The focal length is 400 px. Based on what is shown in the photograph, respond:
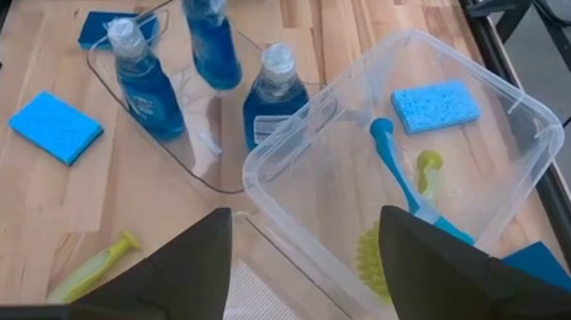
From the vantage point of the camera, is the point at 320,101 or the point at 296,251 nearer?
the point at 320,101

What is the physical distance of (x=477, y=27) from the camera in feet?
2.032

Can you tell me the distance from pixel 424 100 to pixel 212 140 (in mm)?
288

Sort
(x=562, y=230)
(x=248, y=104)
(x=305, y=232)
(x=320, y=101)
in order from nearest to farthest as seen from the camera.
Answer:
1. (x=305, y=232)
2. (x=320, y=101)
3. (x=248, y=104)
4. (x=562, y=230)

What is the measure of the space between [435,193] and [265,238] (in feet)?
0.698

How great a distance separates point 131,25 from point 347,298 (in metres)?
0.352

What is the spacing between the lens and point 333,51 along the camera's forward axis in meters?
0.596

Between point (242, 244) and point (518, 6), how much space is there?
55.7 cm

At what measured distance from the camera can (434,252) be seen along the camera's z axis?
78 millimetres

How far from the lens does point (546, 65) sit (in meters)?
1.747

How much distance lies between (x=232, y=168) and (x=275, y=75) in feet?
0.528

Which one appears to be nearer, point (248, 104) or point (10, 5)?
point (248, 104)

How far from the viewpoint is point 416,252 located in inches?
3.37

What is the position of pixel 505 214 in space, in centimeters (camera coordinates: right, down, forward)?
(17.5, 4.4, 32.5)

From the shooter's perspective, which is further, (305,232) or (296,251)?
(296,251)

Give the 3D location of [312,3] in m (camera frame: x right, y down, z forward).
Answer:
(0.043, -0.253, 0.643)

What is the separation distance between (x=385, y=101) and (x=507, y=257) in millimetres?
242

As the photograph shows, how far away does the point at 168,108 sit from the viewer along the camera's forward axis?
0.458 metres

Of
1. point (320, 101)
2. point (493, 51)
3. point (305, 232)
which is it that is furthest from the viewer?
point (493, 51)

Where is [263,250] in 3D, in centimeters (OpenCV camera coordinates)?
(-2.5, 10.1, 44.8)

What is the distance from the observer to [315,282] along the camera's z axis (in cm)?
43.4

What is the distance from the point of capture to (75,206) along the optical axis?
18.11 inches

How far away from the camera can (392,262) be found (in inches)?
3.82
